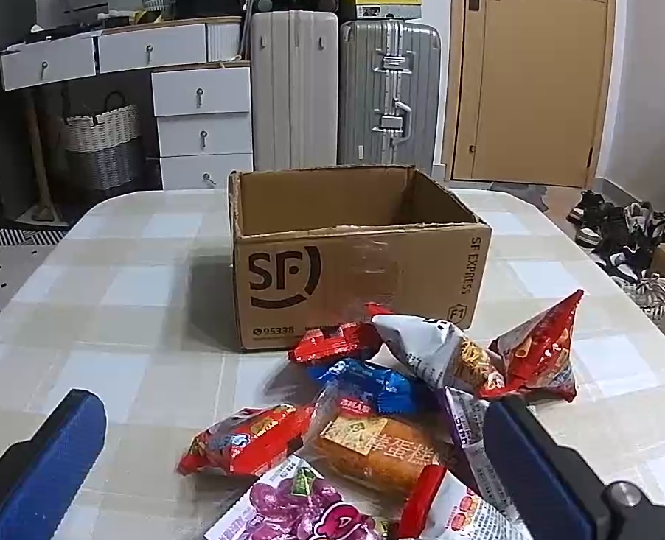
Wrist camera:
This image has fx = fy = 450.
### When you look at this photo, can you tell me which of the two, the surface at (127, 283) or the surface at (332, 114), is positioned farther away from the camera that took it?
surface at (332, 114)

### How far back from the lens is the surface at (560, 253) (inches)? Round it. Number only.
24

### Find the depth of the surface at (473, 10). Report lengths in inches. Round it. Number only.
82

### Distance of the surface at (560, 253) relative to the surface at (127, 283) (inches)? Round it. Number only.
23

